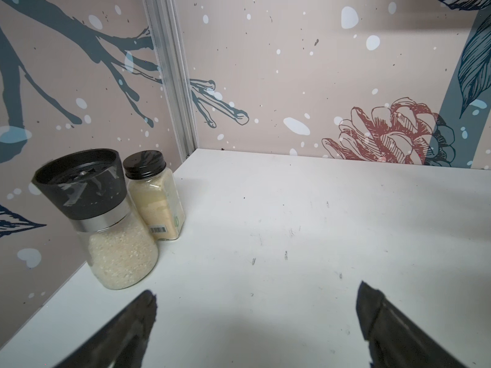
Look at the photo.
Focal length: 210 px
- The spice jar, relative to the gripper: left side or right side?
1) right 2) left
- 2
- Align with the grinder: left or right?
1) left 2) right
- 1
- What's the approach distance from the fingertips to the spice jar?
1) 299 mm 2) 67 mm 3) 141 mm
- 3
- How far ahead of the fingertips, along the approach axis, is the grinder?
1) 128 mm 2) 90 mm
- 2
